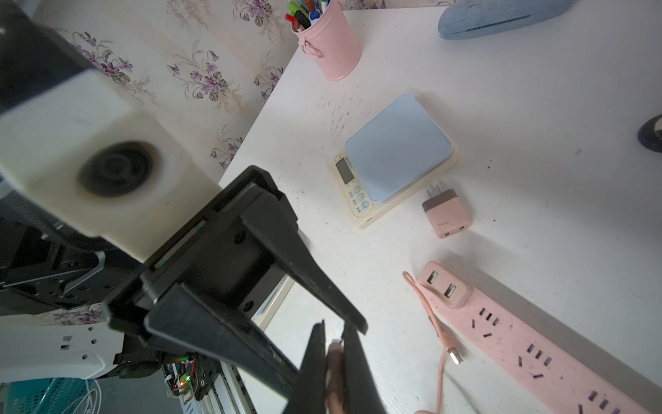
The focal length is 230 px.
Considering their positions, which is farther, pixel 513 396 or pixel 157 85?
pixel 157 85

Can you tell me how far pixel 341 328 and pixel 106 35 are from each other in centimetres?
65.6

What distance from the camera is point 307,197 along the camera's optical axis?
17.33 inches

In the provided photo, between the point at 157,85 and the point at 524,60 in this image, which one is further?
the point at 157,85

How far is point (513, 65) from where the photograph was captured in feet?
1.036

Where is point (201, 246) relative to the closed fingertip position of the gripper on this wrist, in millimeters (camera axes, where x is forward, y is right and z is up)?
(17, -64, 32)

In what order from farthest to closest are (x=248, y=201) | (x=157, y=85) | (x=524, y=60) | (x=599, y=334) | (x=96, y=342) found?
(x=157, y=85), (x=96, y=342), (x=524, y=60), (x=599, y=334), (x=248, y=201)

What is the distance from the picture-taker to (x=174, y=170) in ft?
0.298

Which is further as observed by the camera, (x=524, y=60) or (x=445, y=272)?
(x=524, y=60)

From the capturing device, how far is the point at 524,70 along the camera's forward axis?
0.306 meters

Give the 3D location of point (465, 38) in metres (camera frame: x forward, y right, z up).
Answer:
(0.360, 0.205, 0.243)

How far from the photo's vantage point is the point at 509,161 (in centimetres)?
28.4

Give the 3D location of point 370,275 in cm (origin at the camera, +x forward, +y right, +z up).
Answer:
(33.3, 5.3, -9.3)

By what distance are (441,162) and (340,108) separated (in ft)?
0.814

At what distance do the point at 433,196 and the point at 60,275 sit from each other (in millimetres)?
373

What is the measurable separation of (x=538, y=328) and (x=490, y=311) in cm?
4.9

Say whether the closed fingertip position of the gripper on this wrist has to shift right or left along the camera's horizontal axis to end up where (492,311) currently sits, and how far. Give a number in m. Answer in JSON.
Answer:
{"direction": "right", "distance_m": 0.155}

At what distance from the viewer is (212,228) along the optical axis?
0.388ft

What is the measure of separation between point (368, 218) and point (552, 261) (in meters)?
0.204

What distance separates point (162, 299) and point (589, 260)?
1.132 feet

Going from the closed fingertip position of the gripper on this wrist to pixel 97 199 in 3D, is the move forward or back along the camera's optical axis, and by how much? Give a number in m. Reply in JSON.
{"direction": "back", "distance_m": 0.024}

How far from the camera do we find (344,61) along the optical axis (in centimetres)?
46.3

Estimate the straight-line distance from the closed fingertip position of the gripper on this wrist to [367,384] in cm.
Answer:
3.2

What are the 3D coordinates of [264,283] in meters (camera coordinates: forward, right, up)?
(0.153, -0.045, -0.048)

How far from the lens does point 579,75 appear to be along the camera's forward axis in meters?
0.273

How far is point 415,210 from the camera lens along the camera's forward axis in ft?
1.074

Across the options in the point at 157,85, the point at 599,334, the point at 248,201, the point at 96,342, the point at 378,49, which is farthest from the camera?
the point at 157,85
